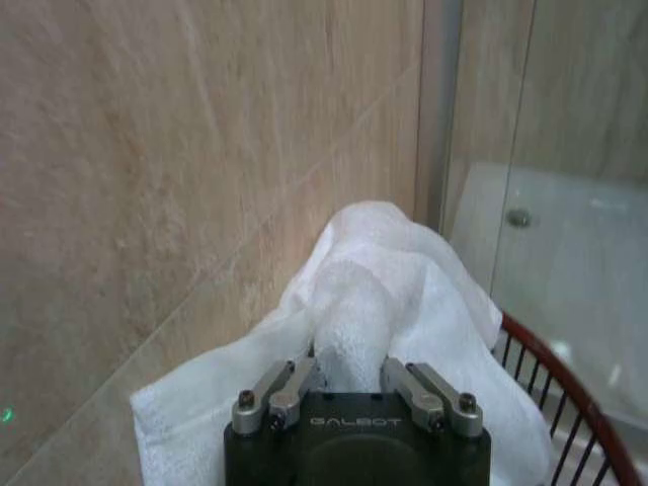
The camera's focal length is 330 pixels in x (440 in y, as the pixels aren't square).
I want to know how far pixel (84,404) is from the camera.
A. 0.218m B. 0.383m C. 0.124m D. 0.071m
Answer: C
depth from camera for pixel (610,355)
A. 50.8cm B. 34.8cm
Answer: A
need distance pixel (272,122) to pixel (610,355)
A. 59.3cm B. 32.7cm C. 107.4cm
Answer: A
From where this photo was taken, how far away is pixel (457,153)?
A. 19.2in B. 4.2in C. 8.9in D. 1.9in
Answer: A
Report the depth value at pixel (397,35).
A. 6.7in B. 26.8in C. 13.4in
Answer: C
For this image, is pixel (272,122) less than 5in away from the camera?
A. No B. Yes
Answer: A
